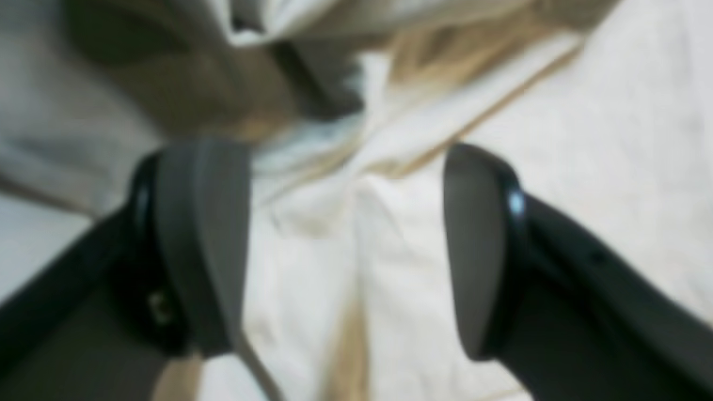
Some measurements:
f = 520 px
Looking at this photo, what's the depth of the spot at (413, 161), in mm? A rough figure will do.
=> 151 mm from the camera.
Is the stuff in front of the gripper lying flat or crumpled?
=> crumpled, with folds
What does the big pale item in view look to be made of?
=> fabric
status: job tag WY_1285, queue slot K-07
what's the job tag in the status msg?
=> WY_1285
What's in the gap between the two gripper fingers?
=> pale, creased cloth
